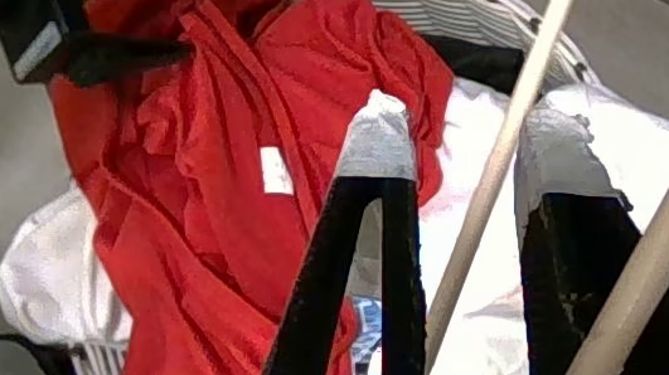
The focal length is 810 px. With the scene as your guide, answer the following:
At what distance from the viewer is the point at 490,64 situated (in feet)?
1.930

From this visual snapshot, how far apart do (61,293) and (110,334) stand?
4.2 centimetres

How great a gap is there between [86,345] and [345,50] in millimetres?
266

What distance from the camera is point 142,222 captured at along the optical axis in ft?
1.620

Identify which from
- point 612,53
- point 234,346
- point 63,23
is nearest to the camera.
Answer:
point 63,23

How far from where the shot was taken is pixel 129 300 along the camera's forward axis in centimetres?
49.0

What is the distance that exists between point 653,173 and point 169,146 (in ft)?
0.930

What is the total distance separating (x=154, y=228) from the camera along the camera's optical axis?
49.2 centimetres

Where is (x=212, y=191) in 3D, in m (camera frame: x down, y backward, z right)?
(0.002, -0.475, -0.069)

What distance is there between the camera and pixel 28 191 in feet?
3.414

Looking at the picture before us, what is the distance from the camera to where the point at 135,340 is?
49.2 cm

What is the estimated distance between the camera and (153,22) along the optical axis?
49.8 centimetres

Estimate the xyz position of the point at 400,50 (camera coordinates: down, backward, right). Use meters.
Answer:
(-0.087, -0.515, 0.042)

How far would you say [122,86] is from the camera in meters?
0.495

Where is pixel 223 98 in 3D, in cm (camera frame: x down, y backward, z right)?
(-5.3, -49.1, -6.5)

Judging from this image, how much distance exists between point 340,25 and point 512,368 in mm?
234

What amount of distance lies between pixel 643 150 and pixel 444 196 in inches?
4.78

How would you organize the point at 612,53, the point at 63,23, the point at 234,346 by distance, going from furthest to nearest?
the point at 612,53 > the point at 234,346 > the point at 63,23

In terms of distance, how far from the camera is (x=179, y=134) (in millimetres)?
490

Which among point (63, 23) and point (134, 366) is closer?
point (63, 23)

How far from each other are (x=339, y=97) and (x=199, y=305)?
0.482 ft
